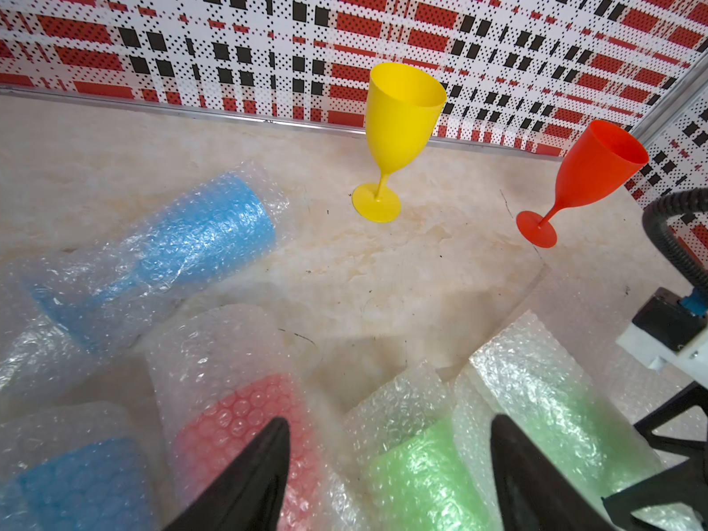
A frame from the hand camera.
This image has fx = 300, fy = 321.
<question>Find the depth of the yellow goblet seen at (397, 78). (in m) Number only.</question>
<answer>0.343</answer>
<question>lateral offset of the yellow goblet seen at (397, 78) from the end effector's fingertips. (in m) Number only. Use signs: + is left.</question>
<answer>-0.011</answer>
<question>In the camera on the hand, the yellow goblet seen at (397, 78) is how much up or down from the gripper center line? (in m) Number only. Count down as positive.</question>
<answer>-0.110</answer>
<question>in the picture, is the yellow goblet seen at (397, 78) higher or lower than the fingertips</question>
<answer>higher</answer>
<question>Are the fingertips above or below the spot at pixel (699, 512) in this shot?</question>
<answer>above</answer>
